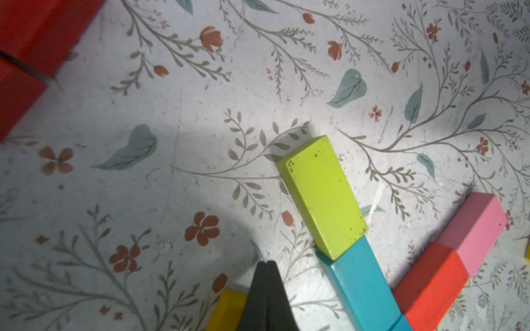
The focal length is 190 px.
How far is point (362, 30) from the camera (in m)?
0.127
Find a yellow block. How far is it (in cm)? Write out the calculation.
Position in the image: (310, 168)
Opposite edges: (299, 147), (350, 247)
Size in the image = sqrt((350 - 299)^2 + (247 - 147)^2) = 112 px
True size ≈ 6.1 cm
Distance from the camera = focal length * true size / size in the image = 190 * 6.1 / 112 = 10.3 cm
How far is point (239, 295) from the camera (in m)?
0.097
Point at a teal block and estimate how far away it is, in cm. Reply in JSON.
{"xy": [354, 272], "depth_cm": 10.7}
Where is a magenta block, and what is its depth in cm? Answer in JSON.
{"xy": [472, 232], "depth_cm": 14.0}
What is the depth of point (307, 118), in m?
0.114
